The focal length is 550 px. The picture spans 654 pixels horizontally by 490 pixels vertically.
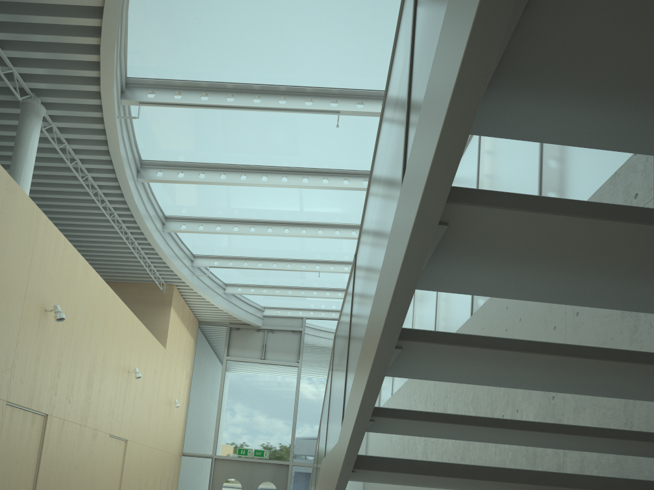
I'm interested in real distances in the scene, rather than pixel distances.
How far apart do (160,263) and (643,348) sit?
9425mm

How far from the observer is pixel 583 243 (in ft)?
4.33

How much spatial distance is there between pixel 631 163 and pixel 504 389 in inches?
82.0

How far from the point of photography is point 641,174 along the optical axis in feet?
10.8

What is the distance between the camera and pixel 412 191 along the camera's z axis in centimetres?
126

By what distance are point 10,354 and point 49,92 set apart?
2.85m

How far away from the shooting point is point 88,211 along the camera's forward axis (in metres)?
8.96

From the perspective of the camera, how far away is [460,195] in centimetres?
123

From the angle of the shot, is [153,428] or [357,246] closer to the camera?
[357,246]

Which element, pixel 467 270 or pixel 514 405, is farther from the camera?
pixel 514 405

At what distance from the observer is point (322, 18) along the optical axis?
627 cm

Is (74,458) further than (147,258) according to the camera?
No

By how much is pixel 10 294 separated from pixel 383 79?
182 inches

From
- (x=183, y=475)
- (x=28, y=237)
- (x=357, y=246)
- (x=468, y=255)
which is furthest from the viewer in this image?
(x=183, y=475)

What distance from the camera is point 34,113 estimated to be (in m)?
6.43

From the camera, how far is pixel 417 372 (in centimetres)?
193

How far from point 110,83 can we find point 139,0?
79 centimetres

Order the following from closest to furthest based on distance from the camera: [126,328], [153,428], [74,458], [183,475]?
[74,458] < [126,328] < [153,428] < [183,475]

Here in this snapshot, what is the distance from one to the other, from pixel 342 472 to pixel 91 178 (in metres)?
6.90

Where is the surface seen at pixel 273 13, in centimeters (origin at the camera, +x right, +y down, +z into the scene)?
(-52, -214, 622)

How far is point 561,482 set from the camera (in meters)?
2.37

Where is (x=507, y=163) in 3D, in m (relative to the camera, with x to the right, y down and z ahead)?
(1.77, -0.75, 5.90)

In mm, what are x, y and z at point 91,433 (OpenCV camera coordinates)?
(-3343, 2569, 7390)
